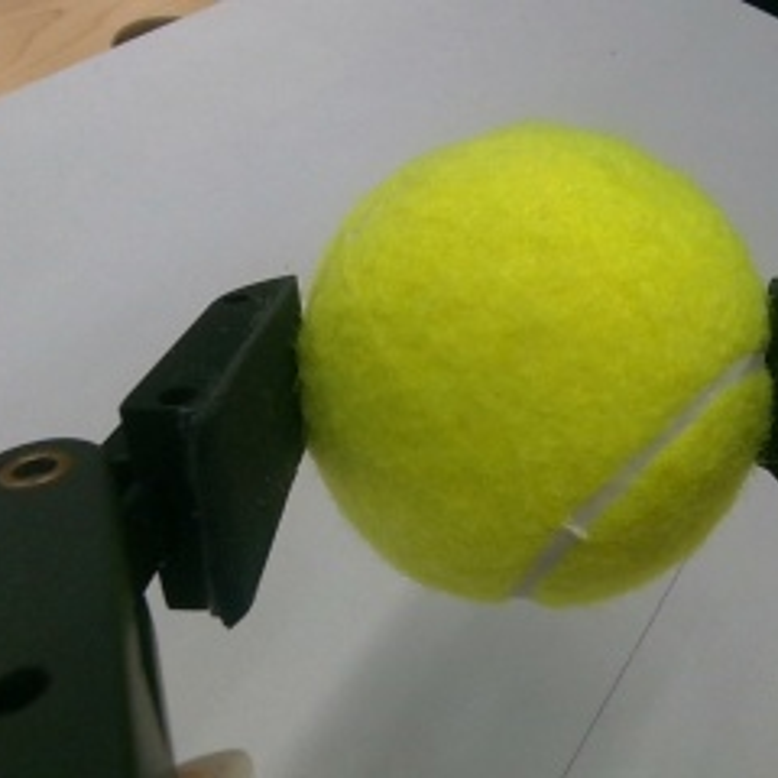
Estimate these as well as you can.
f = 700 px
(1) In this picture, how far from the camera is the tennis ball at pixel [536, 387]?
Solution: 8.7 cm.
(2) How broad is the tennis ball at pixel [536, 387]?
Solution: 6.5 cm.
